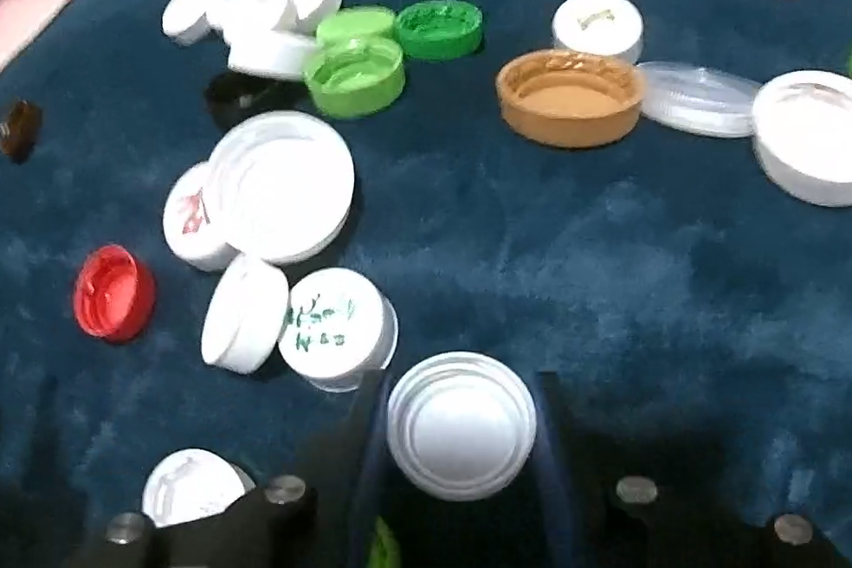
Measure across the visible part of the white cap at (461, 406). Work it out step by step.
True size ≈ 3.3 cm
Opposite edges: (461, 351), (461, 501)
Size in pixels = 501 − 351 = 150 px
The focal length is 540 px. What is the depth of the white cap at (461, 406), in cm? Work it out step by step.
Depth = focal length × true size / size in pixels = 540 × 3.3 / 150 = 11.9 cm
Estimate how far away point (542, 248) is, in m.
0.130
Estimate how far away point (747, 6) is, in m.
0.172
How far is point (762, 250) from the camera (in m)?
0.114
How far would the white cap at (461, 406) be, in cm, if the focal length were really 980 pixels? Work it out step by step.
Depth = focal length × true size / size in pixels = 980 × 3.3 / 150 = 21.6 cm
